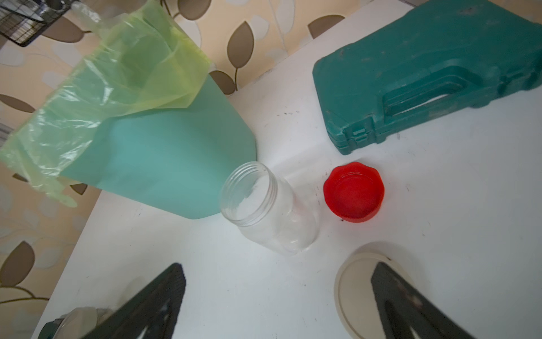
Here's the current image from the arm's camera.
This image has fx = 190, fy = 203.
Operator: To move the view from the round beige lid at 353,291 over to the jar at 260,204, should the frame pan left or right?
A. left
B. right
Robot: A
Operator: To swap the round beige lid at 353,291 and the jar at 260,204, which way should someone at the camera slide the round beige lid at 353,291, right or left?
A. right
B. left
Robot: B
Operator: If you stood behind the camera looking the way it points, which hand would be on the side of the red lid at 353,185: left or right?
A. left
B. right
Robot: B
